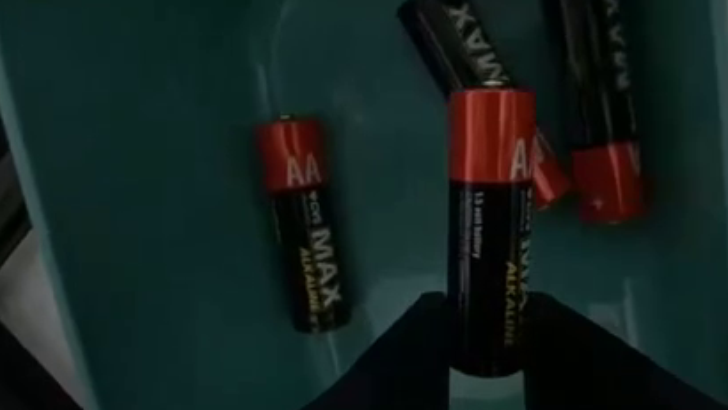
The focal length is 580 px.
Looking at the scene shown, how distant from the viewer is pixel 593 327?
85 mm

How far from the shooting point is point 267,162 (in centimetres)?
13.3

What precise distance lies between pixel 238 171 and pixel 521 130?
0.067 m

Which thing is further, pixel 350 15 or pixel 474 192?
pixel 350 15

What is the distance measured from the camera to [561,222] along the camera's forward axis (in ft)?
0.410

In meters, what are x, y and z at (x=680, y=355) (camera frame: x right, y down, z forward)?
(0.069, 0.033, 0.118)

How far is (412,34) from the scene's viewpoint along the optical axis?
118 millimetres

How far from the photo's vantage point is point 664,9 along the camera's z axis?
9.6cm

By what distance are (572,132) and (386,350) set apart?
59mm

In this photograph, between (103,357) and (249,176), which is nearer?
(103,357)

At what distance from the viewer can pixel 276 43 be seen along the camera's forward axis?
0.453 ft

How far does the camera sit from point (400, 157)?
134 mm

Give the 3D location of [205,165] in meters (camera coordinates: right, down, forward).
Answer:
(-0.033, -0.008, 0.125)

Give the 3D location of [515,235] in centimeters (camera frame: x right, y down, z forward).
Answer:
(2.5, 0.5, 9.2)

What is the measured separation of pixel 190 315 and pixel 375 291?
44 millimetres

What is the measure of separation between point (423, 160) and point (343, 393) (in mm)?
74

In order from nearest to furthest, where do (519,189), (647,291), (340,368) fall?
1. (519,189)
2. (647,291)
3. (340,368)

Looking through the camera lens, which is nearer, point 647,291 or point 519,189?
point 519,189

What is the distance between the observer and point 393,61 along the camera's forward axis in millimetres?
130

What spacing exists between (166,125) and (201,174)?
1.3 centimetres

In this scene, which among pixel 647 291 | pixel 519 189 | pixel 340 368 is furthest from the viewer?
pixel 340 368

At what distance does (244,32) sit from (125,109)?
0.038 metres

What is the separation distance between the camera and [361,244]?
5.55 inches
